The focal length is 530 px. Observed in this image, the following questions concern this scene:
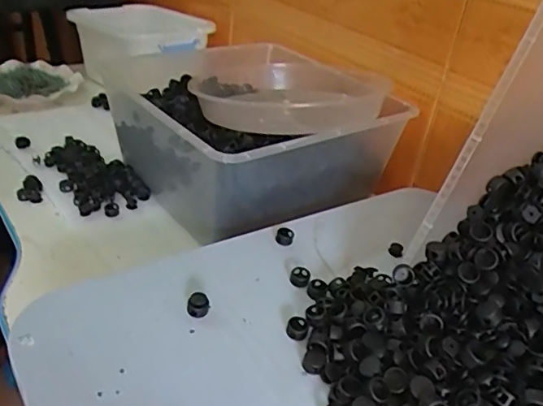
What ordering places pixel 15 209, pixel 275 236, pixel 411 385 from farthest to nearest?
pixel 15 209, pixel 275 236, pixel 411 385

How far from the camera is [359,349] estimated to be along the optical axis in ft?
1.270

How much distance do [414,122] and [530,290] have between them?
309 mm

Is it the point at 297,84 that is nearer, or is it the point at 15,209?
the point at 15,209

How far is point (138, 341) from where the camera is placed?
37.7 centimetres

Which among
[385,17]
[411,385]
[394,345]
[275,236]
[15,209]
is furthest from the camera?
[385,17]

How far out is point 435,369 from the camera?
36.1 centimetres

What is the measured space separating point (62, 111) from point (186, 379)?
52.6cm

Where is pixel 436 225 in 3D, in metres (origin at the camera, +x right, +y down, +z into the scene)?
(0.132, 0.018, 0.419)

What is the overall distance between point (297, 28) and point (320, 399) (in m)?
0.933

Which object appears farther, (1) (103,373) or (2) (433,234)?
(2) (433,234)

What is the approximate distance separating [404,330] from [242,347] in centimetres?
12.2

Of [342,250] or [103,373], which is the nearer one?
[103,373]

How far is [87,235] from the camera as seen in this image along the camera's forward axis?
57.3 cm

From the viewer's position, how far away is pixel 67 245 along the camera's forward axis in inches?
22.20

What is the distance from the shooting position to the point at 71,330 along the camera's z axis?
0.379m

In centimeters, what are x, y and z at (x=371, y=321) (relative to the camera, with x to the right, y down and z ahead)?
(7.6, 9.0, 40.0)

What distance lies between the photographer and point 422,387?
0.346 metres

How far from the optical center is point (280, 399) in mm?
365

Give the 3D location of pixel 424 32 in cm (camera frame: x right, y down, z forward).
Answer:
(18.2, -20.3, 62.4)

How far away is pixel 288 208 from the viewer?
0.594 m

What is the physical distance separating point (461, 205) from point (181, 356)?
0.246 m

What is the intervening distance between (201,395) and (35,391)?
10.8cm
